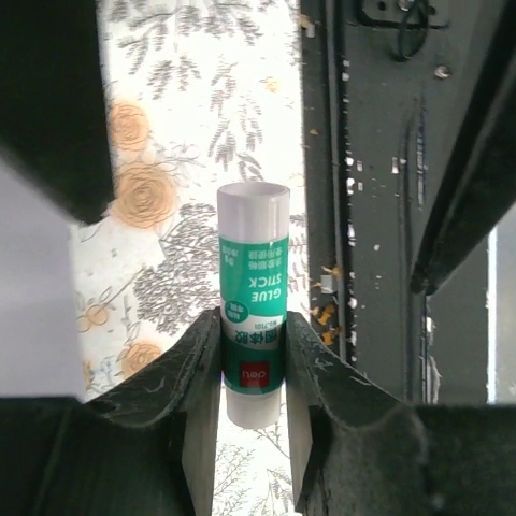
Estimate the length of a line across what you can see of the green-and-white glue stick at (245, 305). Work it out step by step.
True span ≈ 1.8 cm
Endpoints: (221, 305), (286, 305)
Span in pixels = 286 - 221 = 65 px
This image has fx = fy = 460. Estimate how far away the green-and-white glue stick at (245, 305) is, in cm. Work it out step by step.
Distance = focal length × true span / span in pixels = 460 × 1.8 / 65 = 12.7 cm
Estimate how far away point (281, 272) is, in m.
0.124
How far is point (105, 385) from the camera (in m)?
0.286
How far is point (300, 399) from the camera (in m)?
0.099
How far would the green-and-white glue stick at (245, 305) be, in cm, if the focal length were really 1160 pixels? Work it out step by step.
Distance = focal length × true span / span in pixels = 1160 × 1.8 / 65 = 32.1 cm
